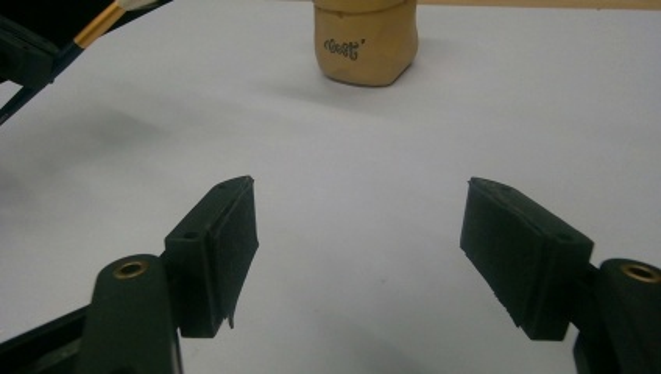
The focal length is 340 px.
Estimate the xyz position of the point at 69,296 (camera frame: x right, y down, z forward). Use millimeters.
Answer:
(-138, 58, 178)

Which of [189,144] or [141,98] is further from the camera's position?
[141,98]

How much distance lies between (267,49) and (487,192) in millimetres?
333

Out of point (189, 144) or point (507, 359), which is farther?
point (189, 144)

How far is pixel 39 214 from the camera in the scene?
9.05 inches

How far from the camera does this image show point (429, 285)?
0.15 metres

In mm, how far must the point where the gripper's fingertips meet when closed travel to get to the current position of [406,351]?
64

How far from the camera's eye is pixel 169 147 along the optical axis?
26.2cm

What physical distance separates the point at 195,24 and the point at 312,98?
0.30 meters

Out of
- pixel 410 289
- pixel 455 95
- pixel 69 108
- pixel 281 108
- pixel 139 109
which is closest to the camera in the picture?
pixel 410 289

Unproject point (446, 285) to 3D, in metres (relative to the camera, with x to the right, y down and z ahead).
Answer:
(0.051, 0.043, 0.147)

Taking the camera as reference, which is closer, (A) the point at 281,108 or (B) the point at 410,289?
(B) the point at 410,289

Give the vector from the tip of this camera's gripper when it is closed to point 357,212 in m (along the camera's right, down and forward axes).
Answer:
(0.006, 0.008, 0.072)

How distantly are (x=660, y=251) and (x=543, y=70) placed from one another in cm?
15.8

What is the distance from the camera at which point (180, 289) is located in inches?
2.75

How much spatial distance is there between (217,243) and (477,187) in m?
0.07

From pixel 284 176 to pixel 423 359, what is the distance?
130 millimetres

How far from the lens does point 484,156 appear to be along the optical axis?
0.20m

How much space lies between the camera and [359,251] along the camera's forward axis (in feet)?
0.55

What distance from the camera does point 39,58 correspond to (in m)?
0.19

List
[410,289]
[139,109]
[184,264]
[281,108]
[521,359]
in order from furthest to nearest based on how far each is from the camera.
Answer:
[139,109] → [281,108] → [410,289] → [521,359] → [184,264]

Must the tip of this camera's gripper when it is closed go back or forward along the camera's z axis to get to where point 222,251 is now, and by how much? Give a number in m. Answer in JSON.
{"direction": "back", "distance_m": 0.038}

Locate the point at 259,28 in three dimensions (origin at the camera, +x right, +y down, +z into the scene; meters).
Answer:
(-0.086, -0.194, 0.414)

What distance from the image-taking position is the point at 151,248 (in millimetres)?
192

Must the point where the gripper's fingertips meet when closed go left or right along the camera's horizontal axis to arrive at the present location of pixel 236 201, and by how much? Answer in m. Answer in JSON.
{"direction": "left", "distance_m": 0.032}

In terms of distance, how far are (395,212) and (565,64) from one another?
7.40 inches

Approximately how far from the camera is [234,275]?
0.269ft
